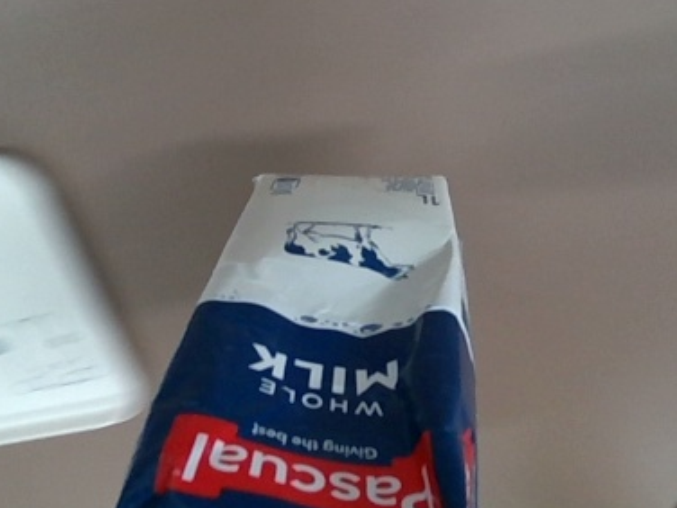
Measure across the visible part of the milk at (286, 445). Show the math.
Physical span: about 6.8 cm
Opposite edges: (137, 445), (476, 445)
Span in pixels = 476 - 137 = 339 px
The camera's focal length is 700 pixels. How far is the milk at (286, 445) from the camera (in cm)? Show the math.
Distance from the camera = focal length * physical span / span in pixels = 700 * 6.8 / 339 = 14.0 cm
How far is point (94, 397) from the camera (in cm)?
52.1
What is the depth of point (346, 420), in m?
0.145
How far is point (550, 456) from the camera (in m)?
0.549
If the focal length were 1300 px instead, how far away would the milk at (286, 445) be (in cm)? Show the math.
Distance from the camera = focal length * physical span / span in pixels = 1300 * 6.8 / 339 = 26.1 cm
